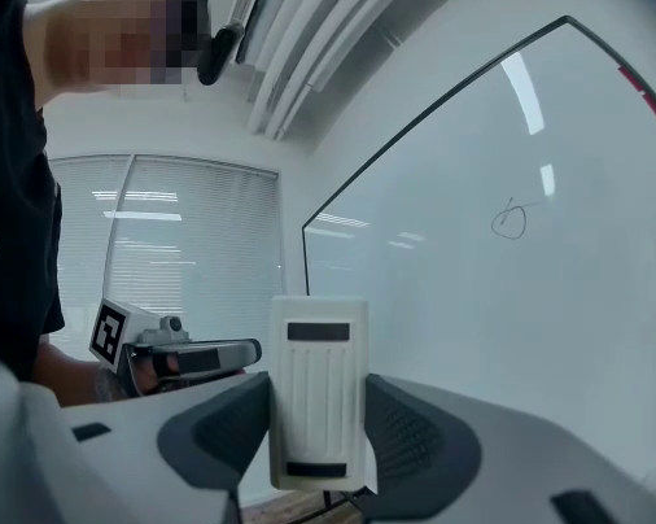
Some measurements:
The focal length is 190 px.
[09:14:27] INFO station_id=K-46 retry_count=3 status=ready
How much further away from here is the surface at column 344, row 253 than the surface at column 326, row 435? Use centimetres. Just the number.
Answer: 65.6
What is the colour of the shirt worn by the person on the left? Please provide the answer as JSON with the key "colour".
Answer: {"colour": "black"}
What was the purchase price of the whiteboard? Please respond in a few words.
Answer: The photo cannot show that.
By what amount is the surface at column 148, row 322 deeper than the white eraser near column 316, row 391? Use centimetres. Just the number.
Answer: 7.9
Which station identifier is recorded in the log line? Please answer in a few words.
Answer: Station K-46
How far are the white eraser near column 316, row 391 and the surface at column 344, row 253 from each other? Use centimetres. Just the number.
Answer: 65.7
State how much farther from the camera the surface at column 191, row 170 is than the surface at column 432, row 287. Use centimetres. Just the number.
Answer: 72.7
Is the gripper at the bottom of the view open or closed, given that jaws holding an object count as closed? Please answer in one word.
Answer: Closed
